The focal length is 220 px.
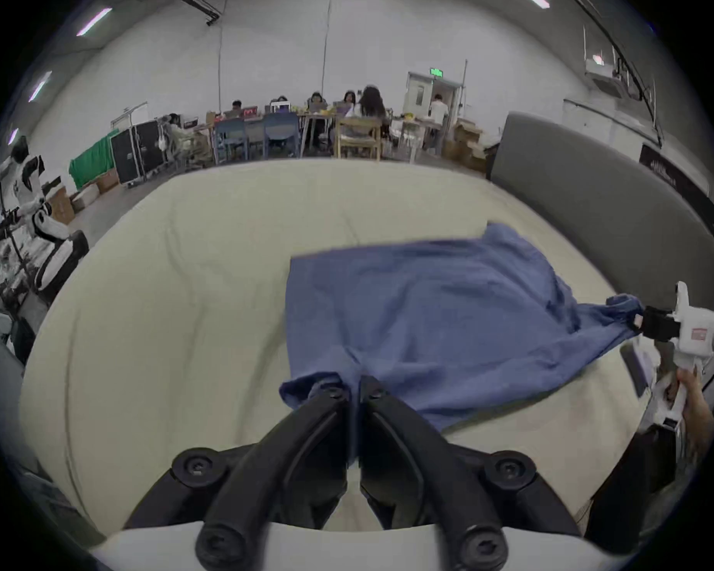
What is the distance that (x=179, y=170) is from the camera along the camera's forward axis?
2.732 m

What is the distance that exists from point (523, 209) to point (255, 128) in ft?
11.446

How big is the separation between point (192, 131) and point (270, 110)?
135.9 centimetres

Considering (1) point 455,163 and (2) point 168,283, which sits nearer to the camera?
(2) point 168,283

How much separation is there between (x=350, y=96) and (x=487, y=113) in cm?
461.9

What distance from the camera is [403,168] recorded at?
1.030 meters

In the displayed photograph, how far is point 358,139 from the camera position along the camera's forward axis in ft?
8.020

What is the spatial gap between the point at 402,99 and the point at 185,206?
245.56 inches

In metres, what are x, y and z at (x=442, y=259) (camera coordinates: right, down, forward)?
(0.172, -0.053, 0.418)

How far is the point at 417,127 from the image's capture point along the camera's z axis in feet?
8.129

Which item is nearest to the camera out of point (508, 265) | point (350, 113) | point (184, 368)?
point (184, 368)

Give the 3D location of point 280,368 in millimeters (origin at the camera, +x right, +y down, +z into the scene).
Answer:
(-95, 103, 251)

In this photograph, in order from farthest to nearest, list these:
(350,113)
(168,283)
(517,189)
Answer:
1. (350,113)
2. (517,189)
3. (168,283)

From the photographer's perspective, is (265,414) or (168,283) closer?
(265,414)

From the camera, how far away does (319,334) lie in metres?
0.279

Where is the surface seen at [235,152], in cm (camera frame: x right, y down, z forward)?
(-221.1, -242.4, 313.6)

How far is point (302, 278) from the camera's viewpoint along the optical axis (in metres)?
0.355

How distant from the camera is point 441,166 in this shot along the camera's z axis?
3.969 m

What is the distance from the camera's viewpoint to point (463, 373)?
191mm

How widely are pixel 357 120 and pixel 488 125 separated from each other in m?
5.721

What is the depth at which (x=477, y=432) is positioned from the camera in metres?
0.204

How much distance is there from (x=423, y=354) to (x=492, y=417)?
132mm
